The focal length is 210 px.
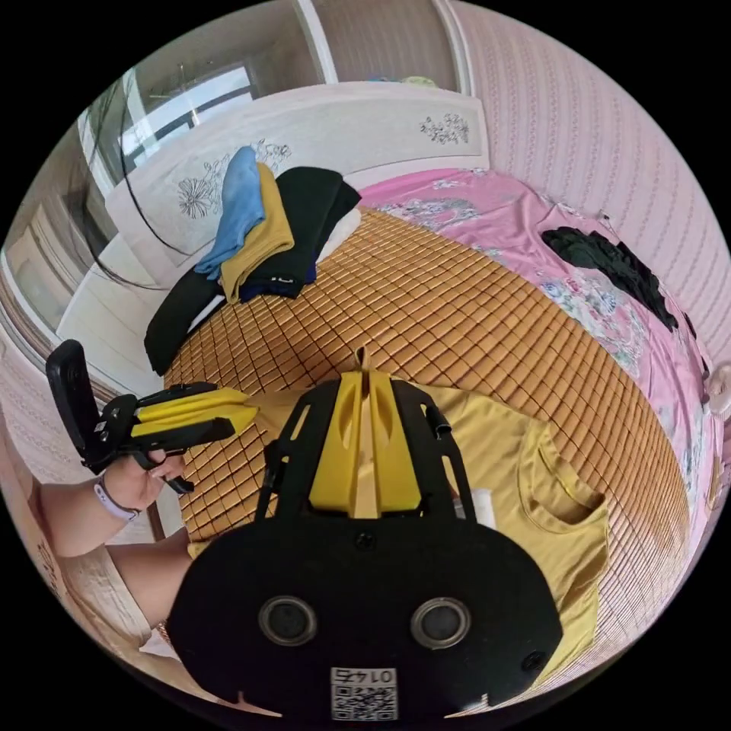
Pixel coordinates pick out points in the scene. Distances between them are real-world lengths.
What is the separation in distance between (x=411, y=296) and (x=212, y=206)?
0.776 m

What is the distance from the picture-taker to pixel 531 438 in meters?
0.232

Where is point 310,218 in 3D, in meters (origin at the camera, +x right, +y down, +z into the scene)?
(-0.115, -0.322, 0.371)

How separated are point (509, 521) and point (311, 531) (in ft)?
0.919

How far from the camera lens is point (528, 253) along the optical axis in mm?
422

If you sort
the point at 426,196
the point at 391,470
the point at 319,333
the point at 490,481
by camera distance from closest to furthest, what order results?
the point at 391,470 → the point at 490,481 → the point at 319,333 → the point at 426,196

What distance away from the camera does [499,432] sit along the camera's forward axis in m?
0.245

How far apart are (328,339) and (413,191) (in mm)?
810

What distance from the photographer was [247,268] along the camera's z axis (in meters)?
0.362

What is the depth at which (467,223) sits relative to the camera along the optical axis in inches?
20.28

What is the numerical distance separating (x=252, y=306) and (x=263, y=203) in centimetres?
22.4

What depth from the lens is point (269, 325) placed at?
391 mm

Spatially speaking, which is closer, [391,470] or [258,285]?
[391,470]

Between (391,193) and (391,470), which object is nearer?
(391,470)

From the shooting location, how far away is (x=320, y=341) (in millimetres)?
354

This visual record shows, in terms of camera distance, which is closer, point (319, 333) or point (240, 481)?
point (240, 481)

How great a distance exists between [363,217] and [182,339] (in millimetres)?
654

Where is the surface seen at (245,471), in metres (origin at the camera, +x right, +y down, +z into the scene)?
(-0.170, 0.142, 0.257)

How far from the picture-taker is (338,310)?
383mm

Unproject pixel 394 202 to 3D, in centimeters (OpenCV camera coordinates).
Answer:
(10.9, -61.8, 63.3)

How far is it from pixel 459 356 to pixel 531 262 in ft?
1.293

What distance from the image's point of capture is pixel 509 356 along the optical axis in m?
0.294

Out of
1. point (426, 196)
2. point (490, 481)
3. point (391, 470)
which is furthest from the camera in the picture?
point (426, 196)
